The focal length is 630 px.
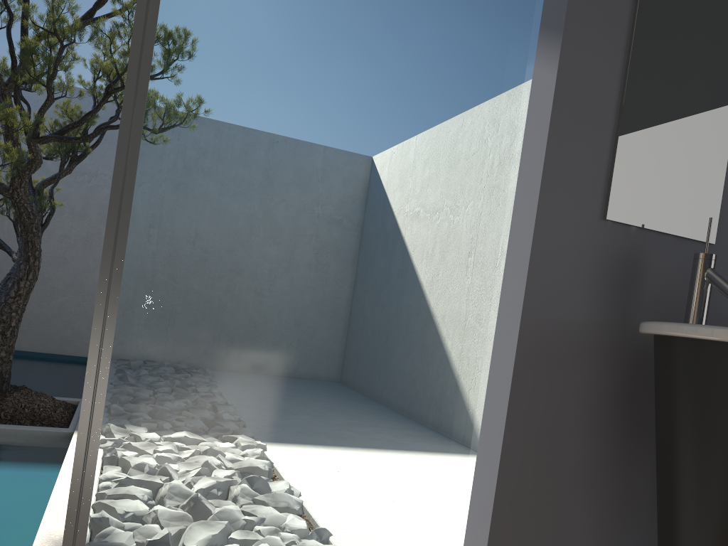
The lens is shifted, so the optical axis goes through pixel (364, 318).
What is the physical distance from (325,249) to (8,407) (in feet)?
10.2

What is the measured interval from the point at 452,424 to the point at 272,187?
70 cm

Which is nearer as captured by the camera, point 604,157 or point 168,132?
point 168,132

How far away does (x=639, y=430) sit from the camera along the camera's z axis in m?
1.59

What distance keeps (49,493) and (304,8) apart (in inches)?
90.2

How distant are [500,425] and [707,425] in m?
0.46

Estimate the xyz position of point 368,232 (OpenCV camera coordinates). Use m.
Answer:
(0.01, -0.20, 1.42)

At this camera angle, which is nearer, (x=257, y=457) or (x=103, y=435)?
(x=103, y=435)

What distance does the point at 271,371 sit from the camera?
1.37 meters

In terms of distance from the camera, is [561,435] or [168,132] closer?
[168,132]

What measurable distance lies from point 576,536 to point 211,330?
1.01 m

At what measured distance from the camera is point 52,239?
254 inches

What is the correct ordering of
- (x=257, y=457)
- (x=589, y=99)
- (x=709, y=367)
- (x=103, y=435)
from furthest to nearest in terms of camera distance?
1. (x=589, y=99)
2. (x=257, y=457)
3. (x=103, y=435)
4. (x=709, y=367)

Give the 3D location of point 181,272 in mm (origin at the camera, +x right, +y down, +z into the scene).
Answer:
(-374, -94, 1290)

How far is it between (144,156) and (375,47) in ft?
1.85

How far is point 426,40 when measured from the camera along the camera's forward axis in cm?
144

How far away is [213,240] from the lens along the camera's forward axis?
4.29 feet

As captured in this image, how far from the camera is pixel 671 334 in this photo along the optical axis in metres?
1.15

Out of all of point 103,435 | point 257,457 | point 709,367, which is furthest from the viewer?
point 257,457

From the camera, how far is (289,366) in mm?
1381

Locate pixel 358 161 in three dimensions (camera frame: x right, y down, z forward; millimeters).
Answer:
(-12, -351, 1405)

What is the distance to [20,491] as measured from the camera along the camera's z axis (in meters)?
2.66

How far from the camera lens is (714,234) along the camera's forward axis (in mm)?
1615
